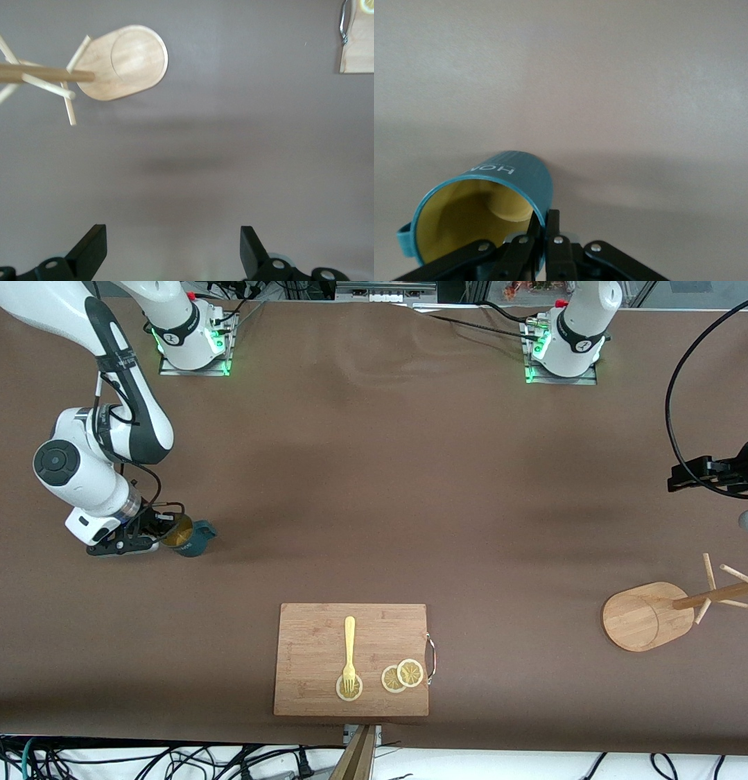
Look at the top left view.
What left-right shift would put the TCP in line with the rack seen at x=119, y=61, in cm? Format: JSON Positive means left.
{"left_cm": 15}
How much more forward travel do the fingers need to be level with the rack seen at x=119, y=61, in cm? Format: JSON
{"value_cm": 36}
